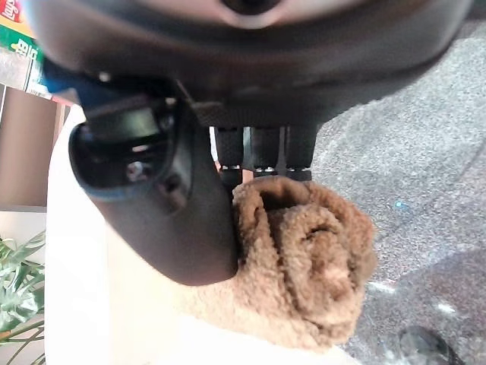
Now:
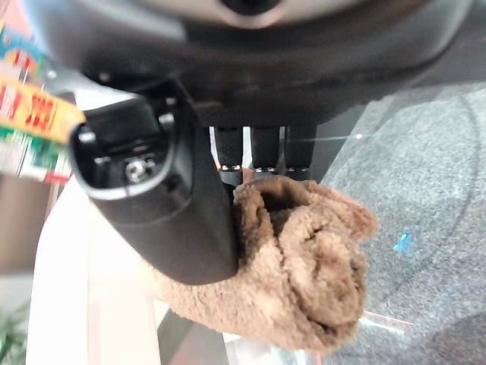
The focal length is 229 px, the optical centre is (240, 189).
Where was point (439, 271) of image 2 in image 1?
[438, 215]
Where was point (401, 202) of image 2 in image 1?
[414, 148]
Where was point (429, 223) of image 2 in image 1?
[438, 169]
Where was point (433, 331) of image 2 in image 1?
[423, 269]
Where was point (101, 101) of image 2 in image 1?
moved
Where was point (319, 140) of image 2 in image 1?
hidden
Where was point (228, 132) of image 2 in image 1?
on the gripper
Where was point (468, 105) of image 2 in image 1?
out of view
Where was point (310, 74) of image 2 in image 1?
on the gripper
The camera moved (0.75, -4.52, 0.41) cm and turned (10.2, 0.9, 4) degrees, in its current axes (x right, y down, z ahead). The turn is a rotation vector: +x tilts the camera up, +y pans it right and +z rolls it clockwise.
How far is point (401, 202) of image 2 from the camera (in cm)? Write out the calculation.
Match in image 1: (414, 148)
Lens distortion: small
Corrected for the turn = (414, 148) rotated by (-10.2, -0.9, -4) degrees = (403, 178)
Disparity in y = 178 - 202 = -24 px
Pixels from centre = 178 - 189 = -11 px
Depth = (focal length * move down - pixels from centre * move ahead) / disparity = (229 * (-4.52) - (-11) * 0.41) / (-24) = (-1035.08 - (-4.51)) / (-24) = -1030.57 / (-24) = 42.9 cm
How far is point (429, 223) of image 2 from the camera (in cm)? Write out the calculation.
Match in image 1: (438, 169)
Lens distortion: small
Corrected for the turn = (438, 169) rotated by (-10.2, -0.9, -4) degrees = (430, 196)
Disparity in y = 196 - 223 = -27 px
Pixels from centre = 196 - 189 = 7 px
Depth = (focal length * move down - pixels from centre * move ahead) / disparity = (229 * (-4.52) - 7 * 0.41) / (-27) = (-1035.08 - 2.87) / (-27) = -1037.95 / (-27) = 38.4 cm
